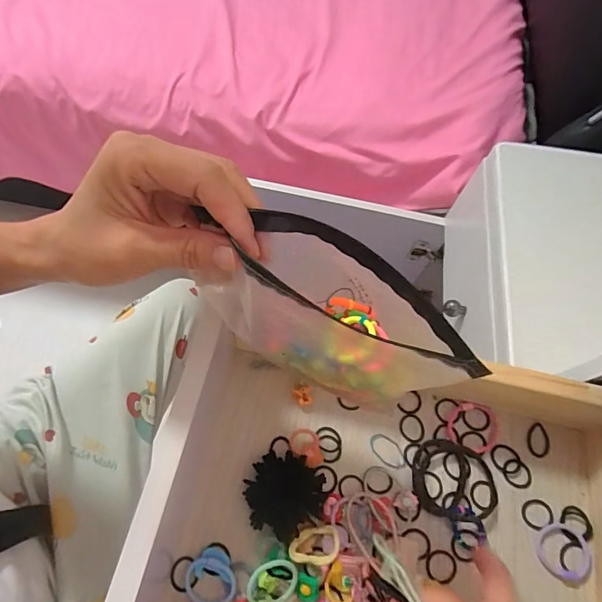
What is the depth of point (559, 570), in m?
0.287
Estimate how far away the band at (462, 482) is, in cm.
30.7
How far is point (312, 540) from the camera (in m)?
0.273
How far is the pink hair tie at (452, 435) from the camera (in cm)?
32.5
